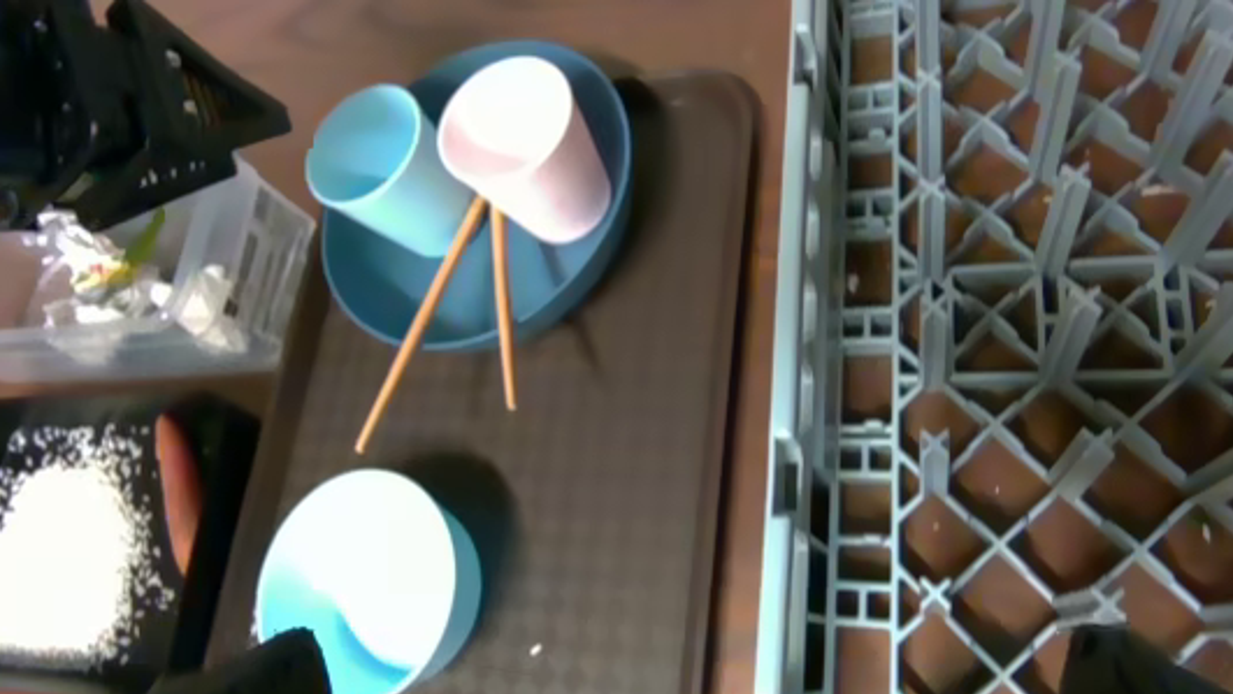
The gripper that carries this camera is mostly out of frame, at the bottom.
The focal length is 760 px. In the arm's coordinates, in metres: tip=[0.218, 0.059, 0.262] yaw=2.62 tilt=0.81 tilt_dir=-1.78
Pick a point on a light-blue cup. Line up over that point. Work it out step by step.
Light-blue cup: at (356, 154)
Going straight down, the gripper lands at: (866, 677)
Error right in the image ≈ -0.260 m
Error up in the image ≈ 0.286 m
Image right, in the arm's axes = (cos(yaw), sin(yaw)) = (cos(2.62), sin(2.62)) = (-0.867, 0.498)
Image up, in the arm's axes = (-sin(yaw), cos(yaw)) = (-0.498, -0.867)
Move = error right * image right + error up * image up = -0.260 * (-0.867, 0.498) + 0.286 * (-0.498, -0.867) = (0.083, -0.377) m
New position = tip + move = (0.218, 0.059) + (0.083, -0.377) = (0.301, -0.318) m
Length of the move = sqrt(0.083^2 + (-0.377)^2) = 0.386 m
Lined up before moving (within 0.02 m)? 0.386 >= 0.02, so no
